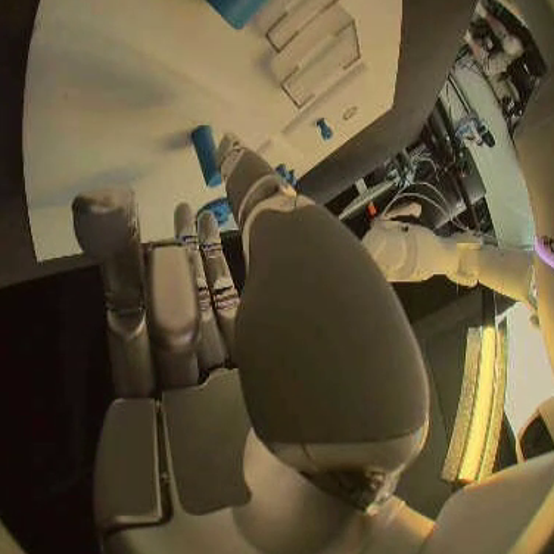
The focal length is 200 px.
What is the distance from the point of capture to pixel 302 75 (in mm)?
119

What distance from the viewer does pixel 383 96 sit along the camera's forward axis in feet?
0.723

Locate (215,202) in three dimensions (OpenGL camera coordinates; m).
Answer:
(-0.088, 0.085, -0.268)

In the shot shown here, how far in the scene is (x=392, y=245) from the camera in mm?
388

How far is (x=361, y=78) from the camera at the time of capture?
0.167 meters

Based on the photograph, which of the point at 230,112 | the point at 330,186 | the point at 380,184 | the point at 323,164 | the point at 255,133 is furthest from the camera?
the point at 380,184

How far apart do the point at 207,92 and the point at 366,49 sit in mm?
155

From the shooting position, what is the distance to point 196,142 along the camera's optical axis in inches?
4.89

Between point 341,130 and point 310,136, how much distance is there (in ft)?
0.209

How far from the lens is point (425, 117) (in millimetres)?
389

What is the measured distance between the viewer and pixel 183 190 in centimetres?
20.2

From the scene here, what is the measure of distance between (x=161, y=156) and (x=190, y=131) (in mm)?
32

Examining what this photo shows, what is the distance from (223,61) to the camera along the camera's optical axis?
0.313 ft

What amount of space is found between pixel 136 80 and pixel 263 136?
14.0 cm

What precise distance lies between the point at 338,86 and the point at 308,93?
5.9cm

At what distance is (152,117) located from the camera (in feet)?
0.335

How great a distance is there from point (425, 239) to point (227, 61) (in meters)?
0.483

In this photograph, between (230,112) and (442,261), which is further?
(442,261)

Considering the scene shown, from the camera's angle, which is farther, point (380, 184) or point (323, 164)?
point (380, 184)

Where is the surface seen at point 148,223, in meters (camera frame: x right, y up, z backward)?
(-0.162, 0.051, -0.213)

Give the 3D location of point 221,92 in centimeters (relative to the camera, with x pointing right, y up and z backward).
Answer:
(-4.0, 10.9, -11.7)

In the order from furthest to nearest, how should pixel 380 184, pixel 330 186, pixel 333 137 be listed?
pixel 380 184
pixel 330 186
pixel 333 137
